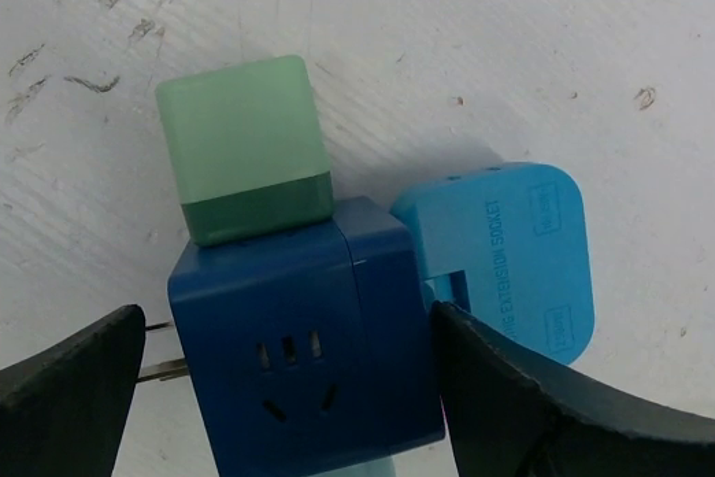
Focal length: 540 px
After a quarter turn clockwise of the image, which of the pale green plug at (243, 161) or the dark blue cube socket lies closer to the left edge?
The dark blue cube socket.
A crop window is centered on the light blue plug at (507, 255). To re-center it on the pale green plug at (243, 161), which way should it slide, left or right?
Left.
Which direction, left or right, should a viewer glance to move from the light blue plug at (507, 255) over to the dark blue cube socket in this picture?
Left.
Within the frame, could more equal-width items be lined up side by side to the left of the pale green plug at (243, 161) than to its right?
No.
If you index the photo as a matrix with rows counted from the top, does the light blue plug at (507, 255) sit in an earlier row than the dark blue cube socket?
Yes.
